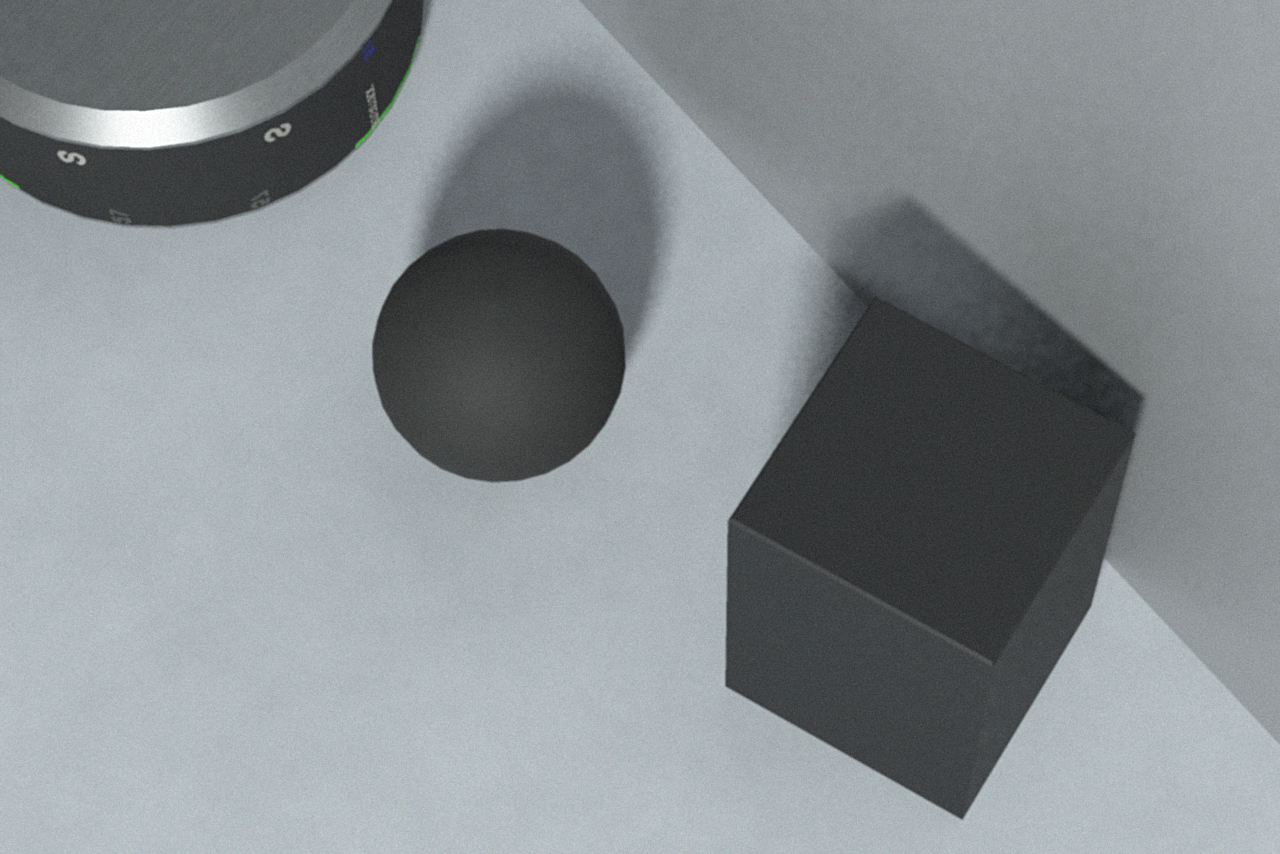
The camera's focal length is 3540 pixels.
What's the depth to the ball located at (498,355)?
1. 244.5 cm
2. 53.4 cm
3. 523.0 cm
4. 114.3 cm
2
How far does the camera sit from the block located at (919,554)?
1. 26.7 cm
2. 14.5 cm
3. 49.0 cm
3
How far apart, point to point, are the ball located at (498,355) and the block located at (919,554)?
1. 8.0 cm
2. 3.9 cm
1
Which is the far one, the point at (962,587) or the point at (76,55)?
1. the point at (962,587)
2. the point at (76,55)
2
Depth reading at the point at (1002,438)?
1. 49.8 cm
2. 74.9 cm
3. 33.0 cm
1
